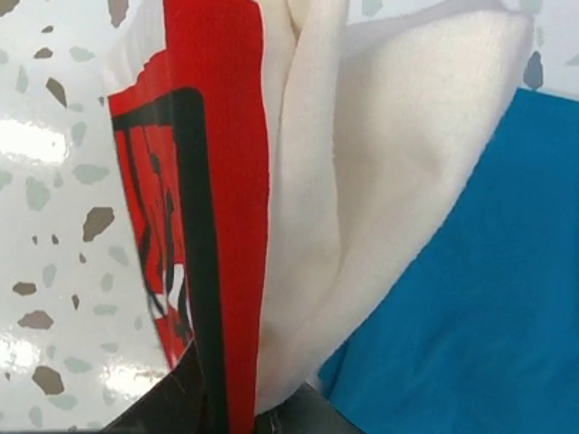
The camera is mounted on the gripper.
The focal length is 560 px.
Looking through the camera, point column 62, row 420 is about 12.9 inches away.
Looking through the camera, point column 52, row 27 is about 12.6 inches away.
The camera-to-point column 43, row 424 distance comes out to 12.9 inches.
